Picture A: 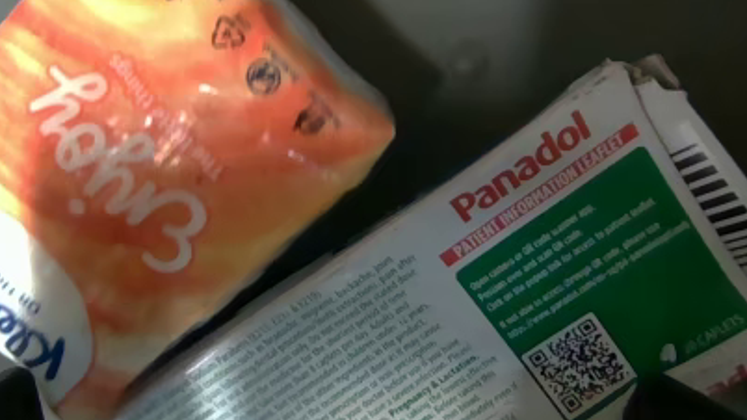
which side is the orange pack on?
left

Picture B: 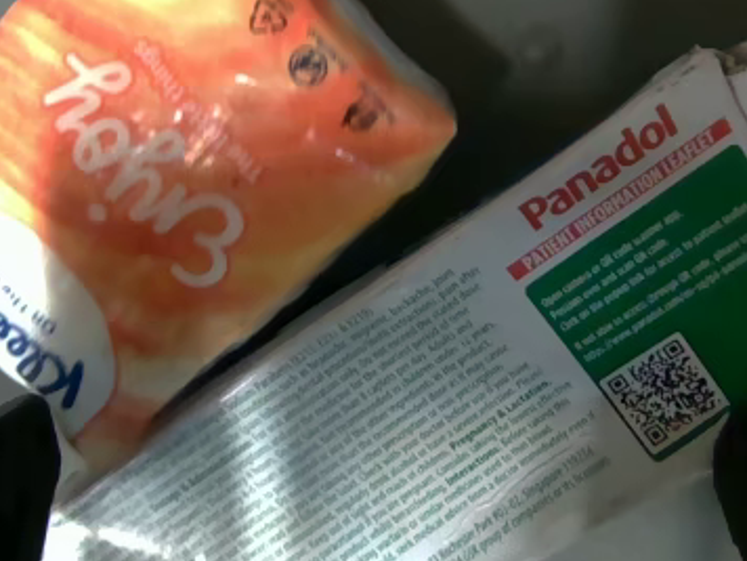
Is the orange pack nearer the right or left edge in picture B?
left

